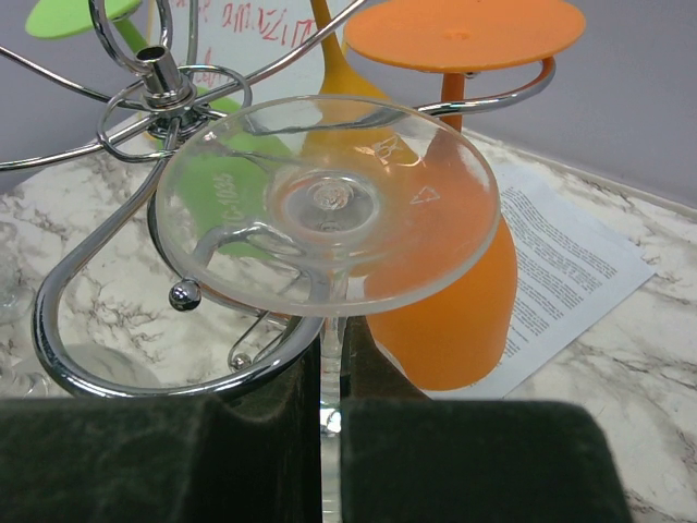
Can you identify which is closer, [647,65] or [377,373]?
[377,373]

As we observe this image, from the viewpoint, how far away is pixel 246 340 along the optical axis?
0.458m

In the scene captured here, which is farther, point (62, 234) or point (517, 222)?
point (62, 234)

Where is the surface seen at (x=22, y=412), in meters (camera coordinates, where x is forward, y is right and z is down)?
(0.033, -0.026, 0.012)

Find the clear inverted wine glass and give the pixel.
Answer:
(327,202)

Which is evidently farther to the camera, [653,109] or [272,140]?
[653,109]

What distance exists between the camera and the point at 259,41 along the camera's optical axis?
0.531 m

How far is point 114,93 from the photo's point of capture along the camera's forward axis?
0.761 meters

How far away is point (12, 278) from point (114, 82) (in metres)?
0.402

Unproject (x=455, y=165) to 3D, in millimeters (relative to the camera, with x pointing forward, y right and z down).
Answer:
(98, 24, -23)

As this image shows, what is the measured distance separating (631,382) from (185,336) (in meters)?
0.451

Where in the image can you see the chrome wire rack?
(163, 76)

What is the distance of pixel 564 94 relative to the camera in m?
0.528

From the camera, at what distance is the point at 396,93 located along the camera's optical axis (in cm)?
69.1

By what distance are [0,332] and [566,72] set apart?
73.8 centimetres

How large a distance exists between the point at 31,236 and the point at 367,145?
2.165ft

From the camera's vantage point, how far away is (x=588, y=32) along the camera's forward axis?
464mm

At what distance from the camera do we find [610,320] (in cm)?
43.5

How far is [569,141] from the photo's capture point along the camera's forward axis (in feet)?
1.862
